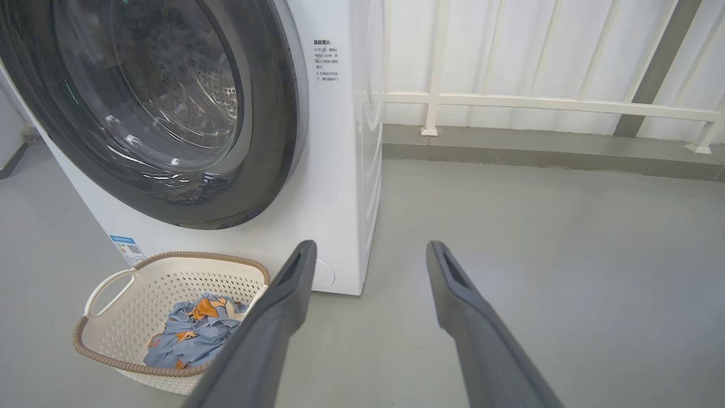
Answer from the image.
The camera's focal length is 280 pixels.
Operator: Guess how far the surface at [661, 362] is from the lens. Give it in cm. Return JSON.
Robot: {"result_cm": 45.8}
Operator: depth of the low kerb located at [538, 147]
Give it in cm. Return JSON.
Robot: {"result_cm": 108.1}
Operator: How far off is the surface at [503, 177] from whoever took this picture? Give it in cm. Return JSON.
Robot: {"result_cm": 102.5}
